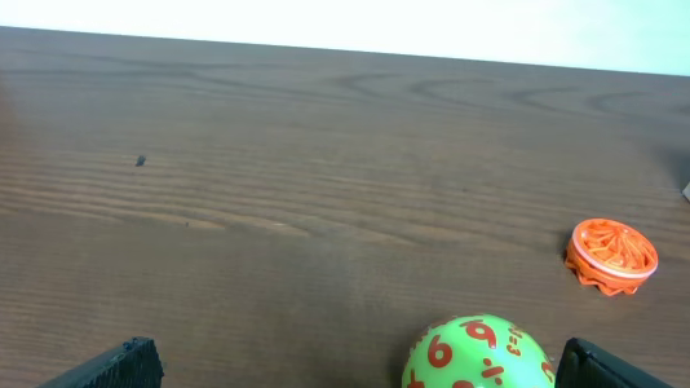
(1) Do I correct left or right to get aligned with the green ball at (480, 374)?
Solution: right
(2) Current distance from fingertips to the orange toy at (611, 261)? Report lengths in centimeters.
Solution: approx. 23 cm
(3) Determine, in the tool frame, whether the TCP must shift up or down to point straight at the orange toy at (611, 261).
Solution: down
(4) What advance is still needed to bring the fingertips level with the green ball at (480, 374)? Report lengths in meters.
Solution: approx. 0.04 m
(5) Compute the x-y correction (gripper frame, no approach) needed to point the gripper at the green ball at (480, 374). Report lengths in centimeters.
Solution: 5 cm to the right, 5 cm down
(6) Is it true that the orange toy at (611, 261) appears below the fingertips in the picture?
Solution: no
